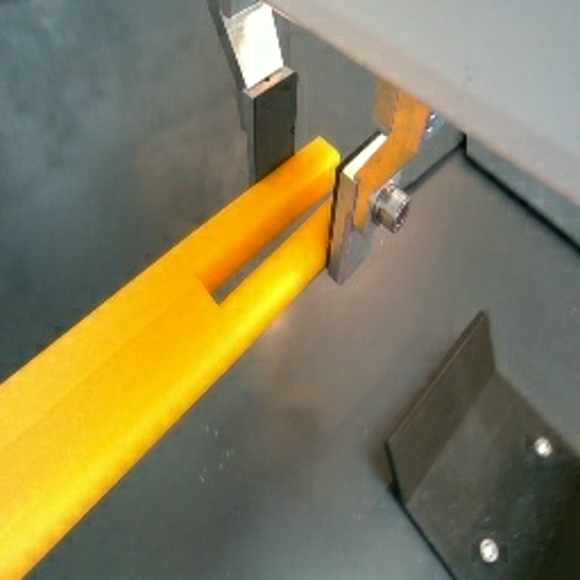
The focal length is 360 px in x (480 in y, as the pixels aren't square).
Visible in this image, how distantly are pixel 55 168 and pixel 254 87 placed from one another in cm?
15.2

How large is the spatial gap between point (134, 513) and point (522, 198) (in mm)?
429

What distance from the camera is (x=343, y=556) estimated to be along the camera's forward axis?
0.710ft

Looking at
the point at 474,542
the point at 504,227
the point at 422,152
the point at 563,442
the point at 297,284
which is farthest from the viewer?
the point at 422,152

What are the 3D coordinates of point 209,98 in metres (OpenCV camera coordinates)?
(-0.055, -0.109, 0.264)

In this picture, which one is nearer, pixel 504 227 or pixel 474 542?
pixel 474 542

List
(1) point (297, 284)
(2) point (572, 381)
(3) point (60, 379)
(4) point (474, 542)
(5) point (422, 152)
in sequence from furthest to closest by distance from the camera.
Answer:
(5) point (422, 152) → (2) point (572, 381) → (4) point (474, 542) → (1) point (297, 284) → (3) point (60, 379)

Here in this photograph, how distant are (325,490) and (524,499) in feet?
0.434

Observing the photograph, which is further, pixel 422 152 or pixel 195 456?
pixel 422 152

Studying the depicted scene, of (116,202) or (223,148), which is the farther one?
(223,148)

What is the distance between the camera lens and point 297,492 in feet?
0.760

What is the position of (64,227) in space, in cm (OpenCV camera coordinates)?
(-13.6, -3.0, 21.9)

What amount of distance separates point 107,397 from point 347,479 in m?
0.181

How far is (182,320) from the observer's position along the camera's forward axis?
0.117 metres

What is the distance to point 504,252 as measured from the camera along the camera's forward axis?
351mm

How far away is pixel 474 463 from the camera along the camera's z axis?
24.2 cm

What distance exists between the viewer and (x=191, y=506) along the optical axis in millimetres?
223

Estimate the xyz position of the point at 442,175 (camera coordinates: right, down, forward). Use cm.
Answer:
(18.1, -10.0, 40.1)

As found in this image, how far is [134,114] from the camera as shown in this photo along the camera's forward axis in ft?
0.782

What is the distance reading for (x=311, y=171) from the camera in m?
0.160

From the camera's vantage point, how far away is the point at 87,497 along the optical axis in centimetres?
9.2

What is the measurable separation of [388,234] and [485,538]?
20.6 centimetres

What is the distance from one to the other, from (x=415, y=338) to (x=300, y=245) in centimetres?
19.0
